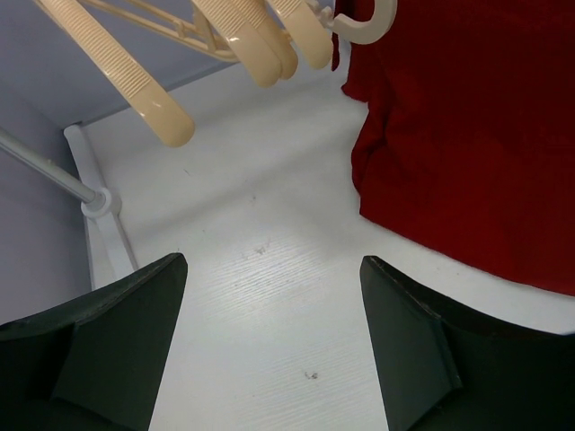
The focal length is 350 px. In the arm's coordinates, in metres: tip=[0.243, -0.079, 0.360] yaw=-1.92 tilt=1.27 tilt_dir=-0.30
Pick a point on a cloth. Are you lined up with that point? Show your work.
Cloth: at (464, 153)
Going straight down, the gripper lands at: (322, 330)
Gap right in the image ≈ 0.195 m
Gap up in the image ≈ 0.212 m
Image right, in the arm's axes = (cos(yaw), sin(yaw)) = (cos(-1.92), sin(-1.92)) = (-0.342, -0.940)
Image up, in the arm's axes = (-sin(yaw), cos(yaw)) = (0.940, -0.342)
Move = gap right × image right + gap up × image up = 0.195 × (-0.342, -0.940) + 0.212 × (0.940, -0.342) = (0.133, -0.256) m
Goal = tip + move = (0.243, -0.079) + (0.133, -0.256) = (0.376, -0.335) m
Length of the move = √(0.133² + (-0.256)²) = 0.288 m
Lined up (within 0.02 m)? 0.288 ≥ 0.02, so no
